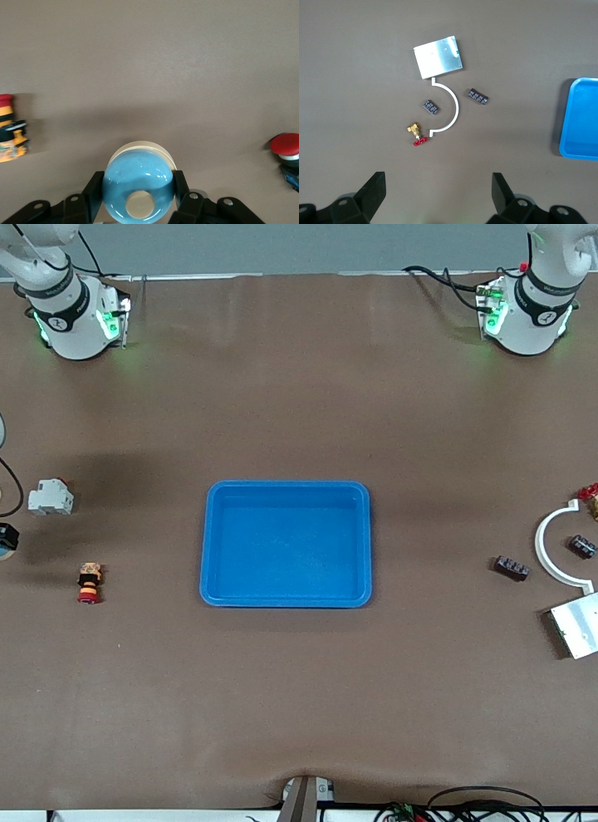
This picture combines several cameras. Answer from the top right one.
In this image, the depth of the silver plate near x=438, y=56 is roughly 55.2 cm.
The camera is separated from the brass valve near x=417, y=134 by 61.2 cm.
The spot at pixel x=394, y=9 is at a depth of 57.1 cm.
distance from the brass valve near x=417, y=134 to the silver plate near x=438, y=56 is roughly 26.5 cm
Relative to the camera, the spot at pixel x=334, y=155 sits at a depth of 66.6 cm.
The z-distance from the camera to the spot at pixel x=399, y=174 is 66.7 cm.
From the lens, the spot at pixel x=503, y=124 is about 61.6 cm away.
Between the spot at pixel x=322, y=85 and the spot at pixel x=362, y=215, the nearer to the camera turns out to be the spot at pixel x=362, y=215.
